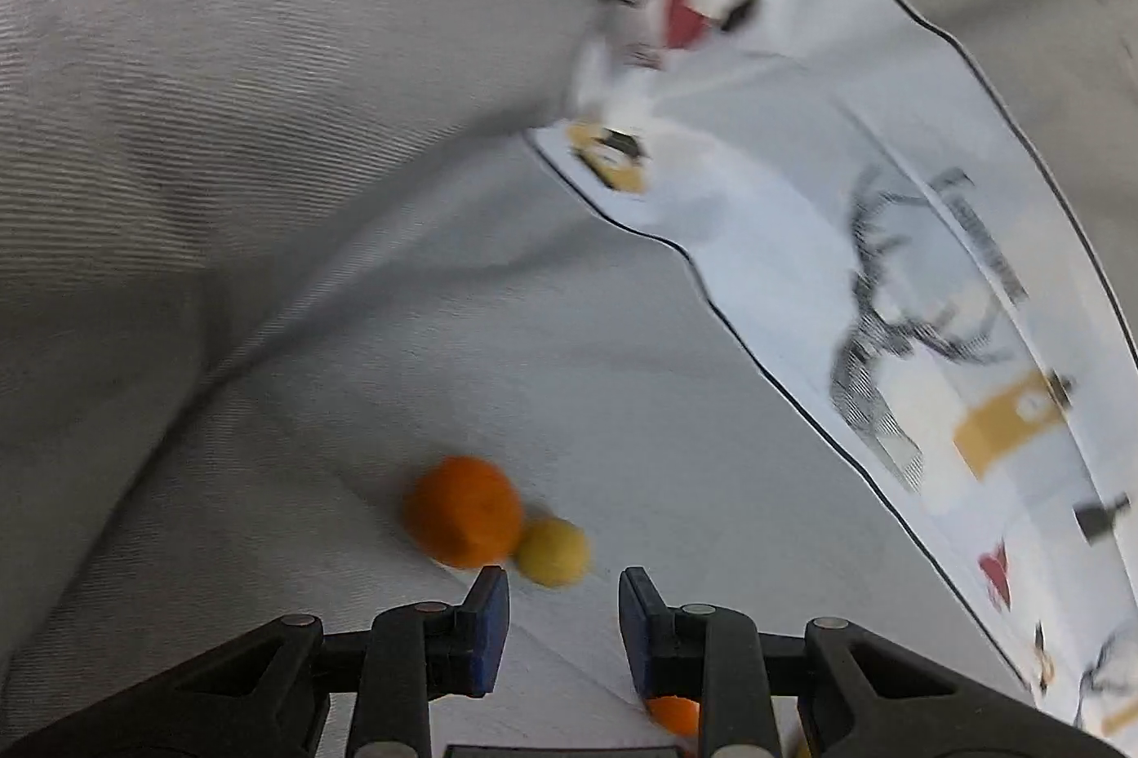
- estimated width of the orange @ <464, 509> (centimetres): 3.8
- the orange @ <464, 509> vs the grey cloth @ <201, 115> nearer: grey cloth
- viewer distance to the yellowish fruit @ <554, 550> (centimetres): 22.4
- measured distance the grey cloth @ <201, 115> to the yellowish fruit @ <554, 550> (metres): 0.184
